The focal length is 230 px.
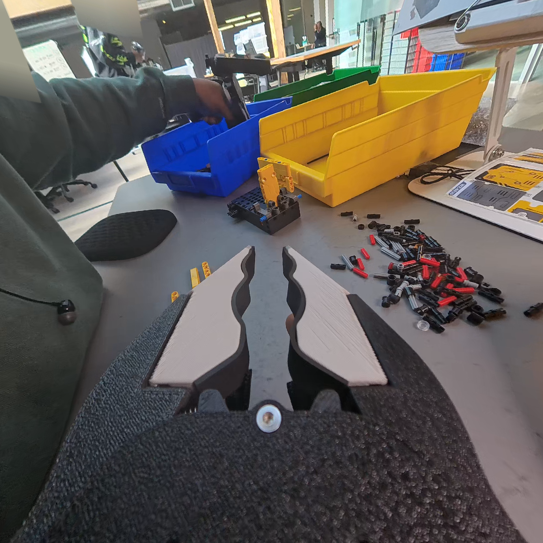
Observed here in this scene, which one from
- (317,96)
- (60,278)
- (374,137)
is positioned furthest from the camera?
(317,96)

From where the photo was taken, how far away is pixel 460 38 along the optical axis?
225 millimetres

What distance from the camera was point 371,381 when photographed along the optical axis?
0.208 ft

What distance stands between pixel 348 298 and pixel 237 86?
0.578 metres

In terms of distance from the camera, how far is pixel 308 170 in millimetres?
327

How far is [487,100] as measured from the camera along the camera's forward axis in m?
0.368

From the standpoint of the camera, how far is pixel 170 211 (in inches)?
18.04

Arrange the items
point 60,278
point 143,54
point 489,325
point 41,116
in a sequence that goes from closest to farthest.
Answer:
point 489,325 → point 60,278 → point 41,116 → point 143,54

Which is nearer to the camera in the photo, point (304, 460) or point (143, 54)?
point (304, 460)

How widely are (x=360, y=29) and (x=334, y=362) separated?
6.423 metres

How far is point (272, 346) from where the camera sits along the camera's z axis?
0.659 ft

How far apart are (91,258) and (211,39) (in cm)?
678.6

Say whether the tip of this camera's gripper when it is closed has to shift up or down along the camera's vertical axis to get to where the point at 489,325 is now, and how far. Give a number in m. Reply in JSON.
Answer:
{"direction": "down", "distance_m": 0.055}

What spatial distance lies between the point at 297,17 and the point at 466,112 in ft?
22.405

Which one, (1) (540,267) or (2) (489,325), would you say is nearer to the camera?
(2) (489,325)

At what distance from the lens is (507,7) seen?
18.8 cm

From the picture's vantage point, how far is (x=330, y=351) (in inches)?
2.81

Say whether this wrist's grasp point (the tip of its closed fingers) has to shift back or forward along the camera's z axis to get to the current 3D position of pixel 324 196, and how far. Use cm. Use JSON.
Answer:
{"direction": "forward", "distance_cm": 15.9}

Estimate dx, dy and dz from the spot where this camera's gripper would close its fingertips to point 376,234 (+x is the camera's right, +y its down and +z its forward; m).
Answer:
(0.128, -0.031, 0.125)

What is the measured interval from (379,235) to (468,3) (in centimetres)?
22.3

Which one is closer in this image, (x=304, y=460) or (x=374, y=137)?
(x=304, y=460)

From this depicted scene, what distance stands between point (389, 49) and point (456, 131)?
5592mm

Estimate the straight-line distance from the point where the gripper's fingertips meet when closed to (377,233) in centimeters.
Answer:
18.3

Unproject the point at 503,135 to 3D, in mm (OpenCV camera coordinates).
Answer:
(397, -234, 391)

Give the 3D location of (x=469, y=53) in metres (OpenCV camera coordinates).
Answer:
(3.394, -3.739, 3.914)

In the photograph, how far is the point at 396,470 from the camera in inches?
1.73

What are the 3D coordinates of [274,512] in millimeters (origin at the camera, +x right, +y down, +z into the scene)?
(1, 41, 39)
